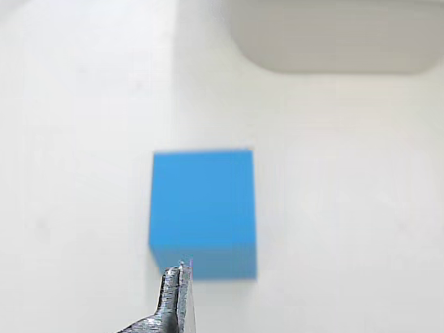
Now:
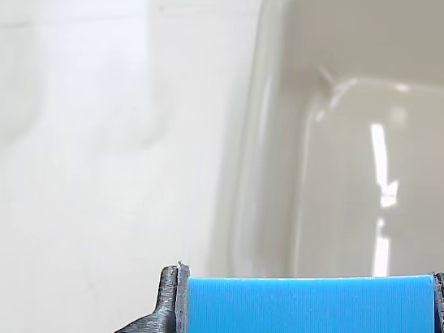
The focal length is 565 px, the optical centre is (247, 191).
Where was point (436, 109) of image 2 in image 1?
out of view
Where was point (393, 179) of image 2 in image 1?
out of view
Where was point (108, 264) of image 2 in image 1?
[98, 53]
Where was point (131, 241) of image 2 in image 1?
[117, 36]
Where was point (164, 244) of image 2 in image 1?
[144, 33]
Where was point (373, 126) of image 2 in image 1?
out of view
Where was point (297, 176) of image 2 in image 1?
out of view
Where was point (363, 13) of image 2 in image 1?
out of view
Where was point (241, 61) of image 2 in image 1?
out of view
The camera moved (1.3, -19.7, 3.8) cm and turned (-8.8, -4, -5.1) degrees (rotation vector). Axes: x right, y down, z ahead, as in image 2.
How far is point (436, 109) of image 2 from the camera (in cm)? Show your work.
Match in image 1: out of view, so can't triangulate
Depth: about 32.8 cm
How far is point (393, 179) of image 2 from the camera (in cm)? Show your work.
Match in image 1: out of view, so can't triangulate
Depth: about 31.6 cm
